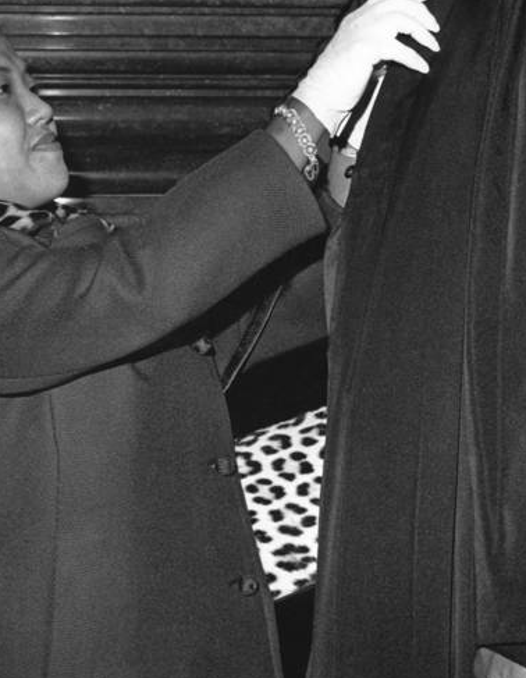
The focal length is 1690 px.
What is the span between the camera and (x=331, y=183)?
1.99 m

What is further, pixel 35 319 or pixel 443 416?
pixel 35 319

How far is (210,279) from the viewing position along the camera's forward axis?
1671 mm

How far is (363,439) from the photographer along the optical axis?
1.51m

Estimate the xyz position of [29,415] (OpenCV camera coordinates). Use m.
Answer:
(-0.25, 0.08, 1.81)

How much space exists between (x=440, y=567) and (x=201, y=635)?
0.39m

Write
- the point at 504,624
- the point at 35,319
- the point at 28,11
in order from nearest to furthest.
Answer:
the point at 504,624, the point at 35,319, the point at 28,11

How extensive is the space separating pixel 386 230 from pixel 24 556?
527 mm

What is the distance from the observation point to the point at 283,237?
1.67 metres

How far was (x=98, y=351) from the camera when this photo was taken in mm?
1702

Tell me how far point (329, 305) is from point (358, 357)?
0.18 meters

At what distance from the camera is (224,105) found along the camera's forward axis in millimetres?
2557

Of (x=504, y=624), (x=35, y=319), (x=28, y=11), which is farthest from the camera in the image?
(x=28, y=11)

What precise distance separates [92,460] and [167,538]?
0.11 meters

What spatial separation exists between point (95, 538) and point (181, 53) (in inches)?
38.5

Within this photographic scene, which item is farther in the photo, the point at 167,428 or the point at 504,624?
the point at 167,428

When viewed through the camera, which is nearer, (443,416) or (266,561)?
(443,416)

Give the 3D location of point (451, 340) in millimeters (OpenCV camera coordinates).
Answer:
(162, 1, 1453)

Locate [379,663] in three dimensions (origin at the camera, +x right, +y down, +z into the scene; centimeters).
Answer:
(10, 28, 149)

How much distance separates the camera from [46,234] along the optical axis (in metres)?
1.95

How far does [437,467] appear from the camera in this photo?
145 centimetres

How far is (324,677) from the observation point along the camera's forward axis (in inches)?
60.1

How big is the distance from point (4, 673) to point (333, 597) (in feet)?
1.26
